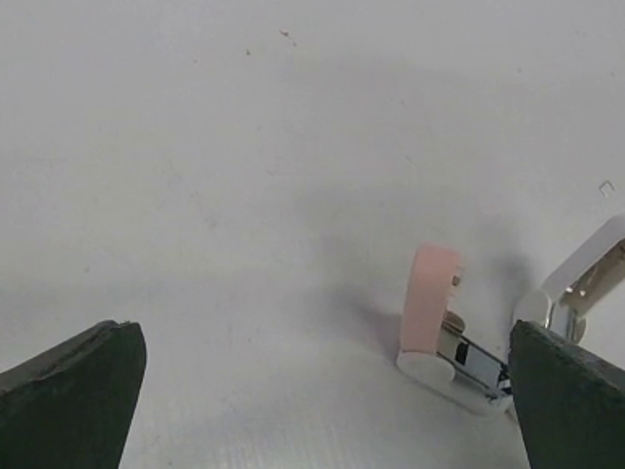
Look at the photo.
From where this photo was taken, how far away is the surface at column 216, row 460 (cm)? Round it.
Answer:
Approximately 23 centimetres
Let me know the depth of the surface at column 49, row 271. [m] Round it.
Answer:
Approximately 0.24 metres
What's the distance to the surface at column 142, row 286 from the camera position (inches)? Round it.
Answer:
Approximately 10 inches
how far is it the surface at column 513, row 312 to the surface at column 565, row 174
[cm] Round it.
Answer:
Approximately 12 centimetres
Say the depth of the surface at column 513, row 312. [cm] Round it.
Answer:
Approximately 33 centimetres
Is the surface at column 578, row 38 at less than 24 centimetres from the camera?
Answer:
No
